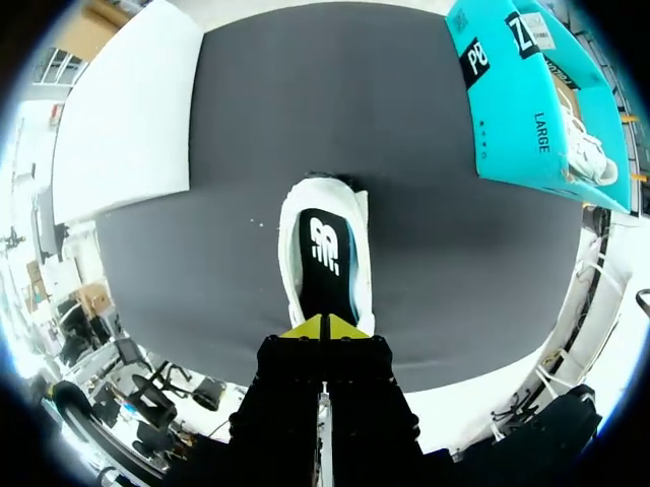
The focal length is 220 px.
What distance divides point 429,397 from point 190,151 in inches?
83.77

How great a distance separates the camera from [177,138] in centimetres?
22.0

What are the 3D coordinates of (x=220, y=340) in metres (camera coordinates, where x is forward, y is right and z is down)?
(0.327, -0.190, 0.185)

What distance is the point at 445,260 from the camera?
0.260m

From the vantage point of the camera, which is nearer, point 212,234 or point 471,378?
point 212,234

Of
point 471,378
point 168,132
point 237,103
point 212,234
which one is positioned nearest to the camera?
point 168,132

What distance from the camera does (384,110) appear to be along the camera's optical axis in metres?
0.223

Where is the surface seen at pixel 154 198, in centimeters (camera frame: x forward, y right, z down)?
(27.5, -28.8, -6.8)

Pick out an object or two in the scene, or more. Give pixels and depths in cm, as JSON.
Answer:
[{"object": "black insole", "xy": [327, 249], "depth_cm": 19.9}]

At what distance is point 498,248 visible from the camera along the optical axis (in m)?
0.248

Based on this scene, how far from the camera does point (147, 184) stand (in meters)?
0.178

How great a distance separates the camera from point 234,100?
0.761 feet

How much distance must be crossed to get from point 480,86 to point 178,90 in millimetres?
404

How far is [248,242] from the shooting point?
276 millimetres

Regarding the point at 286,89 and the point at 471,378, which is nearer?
the point at 286,89

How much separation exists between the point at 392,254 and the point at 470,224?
0.121 meters

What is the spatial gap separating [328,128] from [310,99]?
0.152ft

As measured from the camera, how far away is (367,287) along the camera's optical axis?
17.9 centimetres
